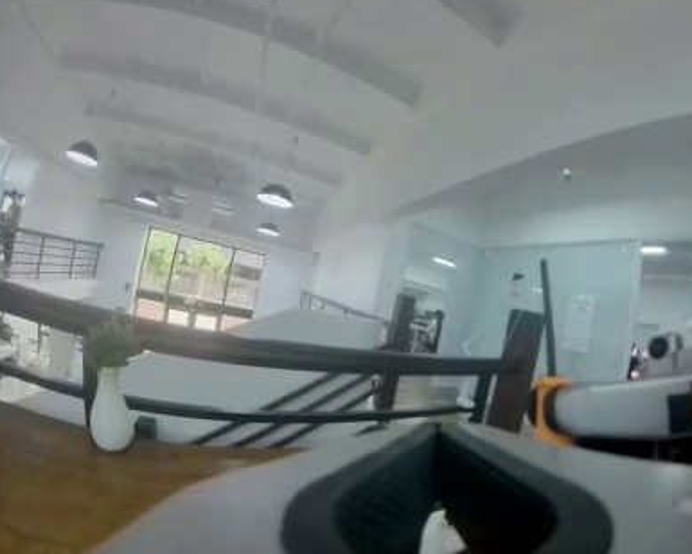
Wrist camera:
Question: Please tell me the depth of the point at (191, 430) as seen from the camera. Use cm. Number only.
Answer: 207

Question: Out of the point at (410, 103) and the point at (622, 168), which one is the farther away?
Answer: point at (410, 103)

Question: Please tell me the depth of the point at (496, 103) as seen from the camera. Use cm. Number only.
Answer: 168

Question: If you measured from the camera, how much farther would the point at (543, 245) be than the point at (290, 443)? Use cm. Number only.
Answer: 77

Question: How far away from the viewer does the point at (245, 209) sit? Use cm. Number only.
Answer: 711

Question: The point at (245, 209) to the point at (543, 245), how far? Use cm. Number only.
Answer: 680

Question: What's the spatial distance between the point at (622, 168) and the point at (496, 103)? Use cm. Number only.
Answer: 212

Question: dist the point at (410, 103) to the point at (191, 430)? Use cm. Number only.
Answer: 428

